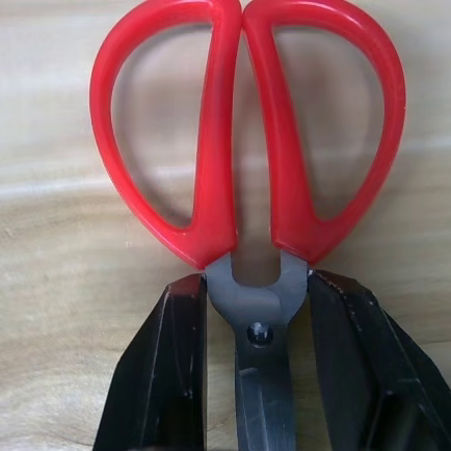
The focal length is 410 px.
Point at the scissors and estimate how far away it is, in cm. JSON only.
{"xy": [260, 314], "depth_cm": 9.9}
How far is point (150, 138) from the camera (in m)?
0.124
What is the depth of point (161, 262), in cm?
11.5
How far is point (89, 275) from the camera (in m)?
0.116
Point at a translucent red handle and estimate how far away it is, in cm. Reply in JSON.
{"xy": [299, 233], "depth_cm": 10.6}
